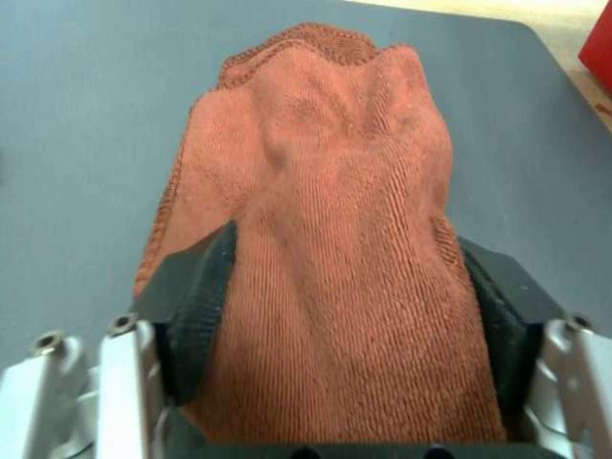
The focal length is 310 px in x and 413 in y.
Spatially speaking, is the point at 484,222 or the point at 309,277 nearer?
the point at 309,277

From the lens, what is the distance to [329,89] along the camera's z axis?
0.159 metres

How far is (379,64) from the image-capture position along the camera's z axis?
17.4 cm

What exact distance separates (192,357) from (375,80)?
0.452 ft

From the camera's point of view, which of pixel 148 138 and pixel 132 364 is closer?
pixel 132 364

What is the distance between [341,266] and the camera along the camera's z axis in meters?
0.109

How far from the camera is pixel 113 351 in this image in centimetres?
7.6

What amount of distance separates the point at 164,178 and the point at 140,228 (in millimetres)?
25

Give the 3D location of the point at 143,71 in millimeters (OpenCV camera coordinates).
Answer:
(-109, -80, 207)

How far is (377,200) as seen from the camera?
0.116 metres

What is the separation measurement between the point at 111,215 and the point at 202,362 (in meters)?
0.075

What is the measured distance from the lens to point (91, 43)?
223 millimetres

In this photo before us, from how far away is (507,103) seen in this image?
0.691 feet

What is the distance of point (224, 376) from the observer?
106 mm

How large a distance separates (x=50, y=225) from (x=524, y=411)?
0.187m

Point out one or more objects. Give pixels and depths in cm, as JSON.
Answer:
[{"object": "towel", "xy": [338, 210], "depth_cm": 11.7}]

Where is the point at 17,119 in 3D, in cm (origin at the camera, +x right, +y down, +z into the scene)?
(-16.0, -4.6, 17.2)

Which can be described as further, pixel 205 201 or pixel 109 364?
pixel 205 201
